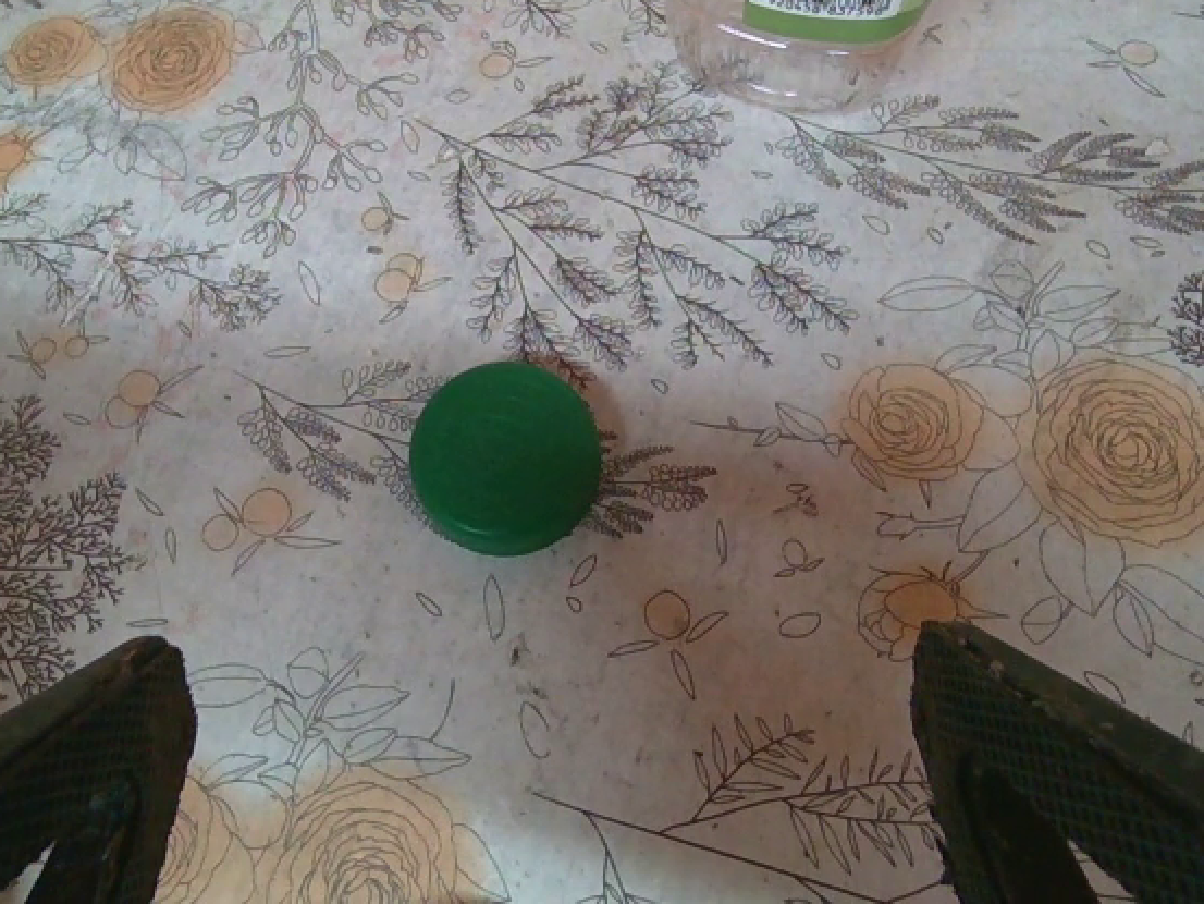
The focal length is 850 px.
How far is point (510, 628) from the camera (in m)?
0.170
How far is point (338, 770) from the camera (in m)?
0.164
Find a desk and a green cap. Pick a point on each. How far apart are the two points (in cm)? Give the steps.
Desk: at (92, 210), depth ~ 22.5 cm
Green cap: at (506, 458), depth ~ 17.1 cm
Offset in the image plane ~ 12.8 cm
Depth offset = 22.5 - 17.1 = 5.4 cm
Straight-line distance = sqrt(offset in the image plane**2 + depth offset**2) = sqrt(12.8**2 + 5.4**2) = 13.9 cm
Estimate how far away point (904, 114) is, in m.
0.206
